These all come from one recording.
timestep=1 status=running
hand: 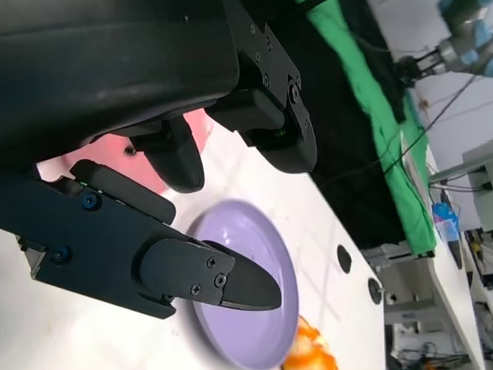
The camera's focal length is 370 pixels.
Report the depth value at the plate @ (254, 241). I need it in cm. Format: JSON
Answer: {"estimate_cm": 49.1}
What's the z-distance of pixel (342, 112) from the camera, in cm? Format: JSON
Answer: {"estimate_cm": 92.2}
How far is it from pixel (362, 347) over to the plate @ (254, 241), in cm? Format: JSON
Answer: {"estimate_cm": 35.3}
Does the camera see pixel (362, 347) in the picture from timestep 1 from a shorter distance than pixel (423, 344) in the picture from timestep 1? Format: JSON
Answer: {"estimate": true}
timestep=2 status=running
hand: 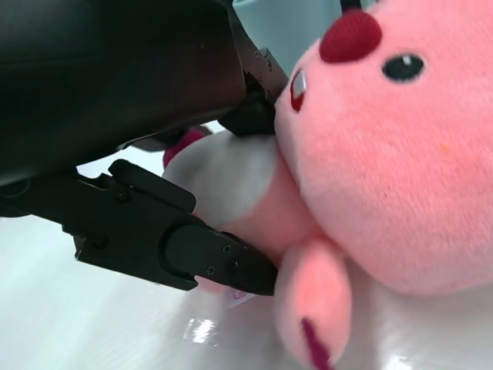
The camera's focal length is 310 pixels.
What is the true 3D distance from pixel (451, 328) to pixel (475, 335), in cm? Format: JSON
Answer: {"estimate_cm": 0.7}
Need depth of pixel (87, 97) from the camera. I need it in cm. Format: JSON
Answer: {"estimate_cm": 6.1}
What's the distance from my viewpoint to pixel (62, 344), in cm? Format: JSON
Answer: {"estimate_cm": 18.4}
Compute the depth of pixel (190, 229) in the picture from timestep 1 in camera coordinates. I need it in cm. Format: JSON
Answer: {"estimate_cm": 41.3}
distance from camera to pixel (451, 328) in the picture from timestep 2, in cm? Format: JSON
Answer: {"estimate_cm": 11.2}
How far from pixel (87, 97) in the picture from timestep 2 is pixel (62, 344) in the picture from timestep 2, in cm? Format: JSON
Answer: {"estimate_cm": 18.7}
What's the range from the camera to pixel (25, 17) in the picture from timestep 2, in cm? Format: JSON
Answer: {"estimate_cm": 5.1}
